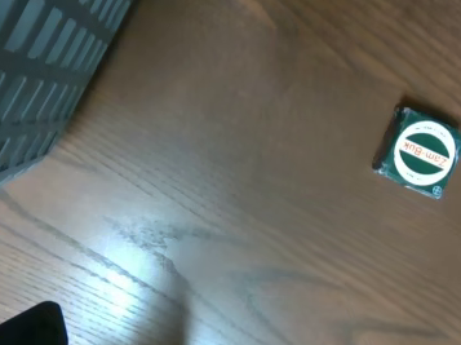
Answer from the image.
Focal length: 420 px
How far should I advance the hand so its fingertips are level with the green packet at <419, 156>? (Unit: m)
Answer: Approximately 0.264 meters.
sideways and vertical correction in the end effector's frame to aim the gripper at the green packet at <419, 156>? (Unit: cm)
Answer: 13.3 centimeters right, 7.0 centimeters down.
